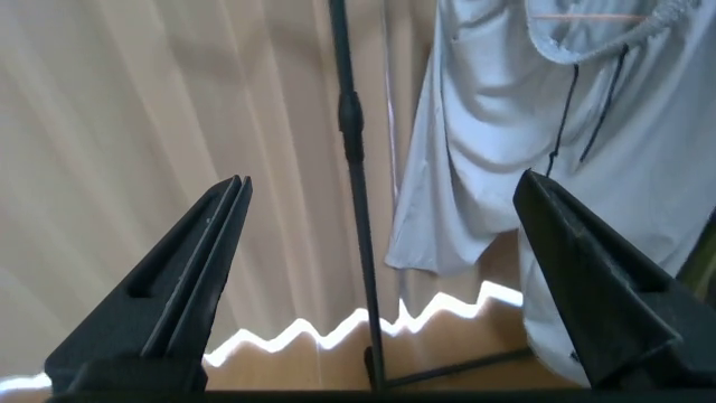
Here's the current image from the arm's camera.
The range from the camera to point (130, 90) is 66.9 cm.
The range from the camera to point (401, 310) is 118.9 cm.
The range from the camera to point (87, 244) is 84.5 cm.
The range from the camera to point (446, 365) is 106.9 cm.
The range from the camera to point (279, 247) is 96.3 cm.
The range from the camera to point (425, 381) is 103.7 cm.
